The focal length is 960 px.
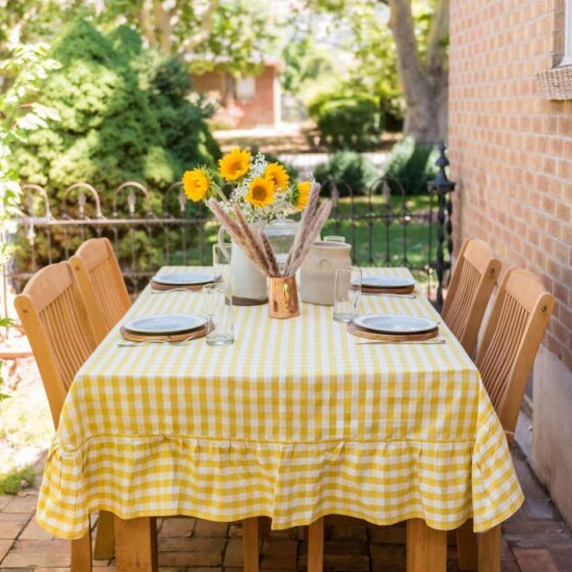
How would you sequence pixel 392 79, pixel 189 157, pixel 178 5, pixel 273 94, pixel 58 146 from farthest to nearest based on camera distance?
pixel 273 94 > pixel 392 79 > pixel 178 5 > pixel 189 157 > pixel 58 146

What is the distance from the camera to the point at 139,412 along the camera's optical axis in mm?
2681

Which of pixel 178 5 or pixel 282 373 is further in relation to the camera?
pixel 178 5

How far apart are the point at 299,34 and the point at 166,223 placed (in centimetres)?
4018

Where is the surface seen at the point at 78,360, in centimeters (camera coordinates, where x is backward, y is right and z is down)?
(-340, -74, 26)

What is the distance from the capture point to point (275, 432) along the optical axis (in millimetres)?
2687

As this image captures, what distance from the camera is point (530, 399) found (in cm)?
476

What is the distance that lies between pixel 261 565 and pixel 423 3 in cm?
2173

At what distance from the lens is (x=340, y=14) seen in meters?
20.1

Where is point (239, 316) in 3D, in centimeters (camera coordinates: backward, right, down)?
(-336, -16, 11)

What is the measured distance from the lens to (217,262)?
3.51 m

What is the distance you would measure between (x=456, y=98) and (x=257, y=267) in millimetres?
3306

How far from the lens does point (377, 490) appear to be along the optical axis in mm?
2685

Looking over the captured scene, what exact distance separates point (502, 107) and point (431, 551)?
2.74 meters

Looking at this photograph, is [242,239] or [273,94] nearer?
[242,239]

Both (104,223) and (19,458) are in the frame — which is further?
(104,223)

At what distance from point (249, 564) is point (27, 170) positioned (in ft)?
18.2

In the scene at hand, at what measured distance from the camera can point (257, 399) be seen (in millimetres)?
2659

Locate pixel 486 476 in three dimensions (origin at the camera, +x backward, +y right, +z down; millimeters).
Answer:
(-2639, 553, 527)

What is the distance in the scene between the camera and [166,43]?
1564cm

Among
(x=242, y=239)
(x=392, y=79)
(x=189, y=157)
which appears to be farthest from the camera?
(x=392, y=79)

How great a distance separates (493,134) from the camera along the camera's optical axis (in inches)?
200

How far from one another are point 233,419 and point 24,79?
9.54 ft
